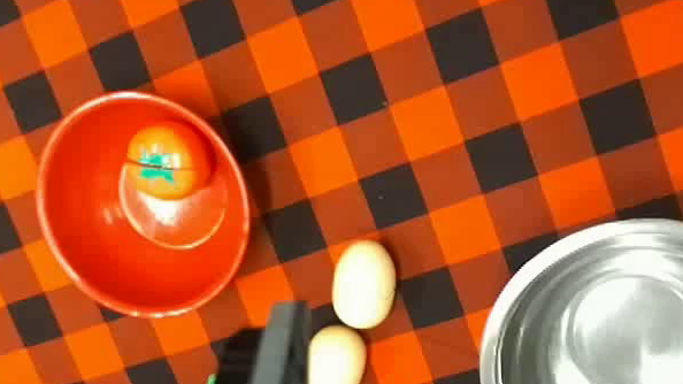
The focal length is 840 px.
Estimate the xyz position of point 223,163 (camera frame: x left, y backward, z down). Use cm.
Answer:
(8.6, -62.3, -2.0)

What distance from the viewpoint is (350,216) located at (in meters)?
0.615

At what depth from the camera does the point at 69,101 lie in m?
0.656

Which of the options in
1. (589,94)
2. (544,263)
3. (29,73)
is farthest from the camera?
(29,73)

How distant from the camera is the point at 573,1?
21.24 inches

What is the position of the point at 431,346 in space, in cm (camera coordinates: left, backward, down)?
(-6.7, -61.9, 11.5)

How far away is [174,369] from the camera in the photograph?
0.684 m

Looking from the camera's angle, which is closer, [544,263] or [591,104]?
[544,263]

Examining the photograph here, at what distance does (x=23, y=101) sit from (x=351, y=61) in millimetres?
264

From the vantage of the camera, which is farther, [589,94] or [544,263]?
[589,94]

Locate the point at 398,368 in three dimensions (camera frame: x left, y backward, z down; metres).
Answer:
(-0.043, -0.631, 0.134)

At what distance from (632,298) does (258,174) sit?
280 mm

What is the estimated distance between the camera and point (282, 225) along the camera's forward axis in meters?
0.632

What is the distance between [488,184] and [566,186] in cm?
5.3

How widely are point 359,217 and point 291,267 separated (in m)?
0.068

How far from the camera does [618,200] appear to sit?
22.00 inches

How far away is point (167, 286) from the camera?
634mm

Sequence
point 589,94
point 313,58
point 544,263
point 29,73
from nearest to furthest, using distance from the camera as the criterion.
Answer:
1. point 544,263
2. point 589,94
3. point 313,58
4. point 29,73

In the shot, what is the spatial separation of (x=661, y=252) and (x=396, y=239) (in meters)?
0.184

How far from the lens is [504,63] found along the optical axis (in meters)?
0.561

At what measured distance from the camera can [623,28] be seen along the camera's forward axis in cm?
53.4

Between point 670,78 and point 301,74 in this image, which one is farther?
point 301,74

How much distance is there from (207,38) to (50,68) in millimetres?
132
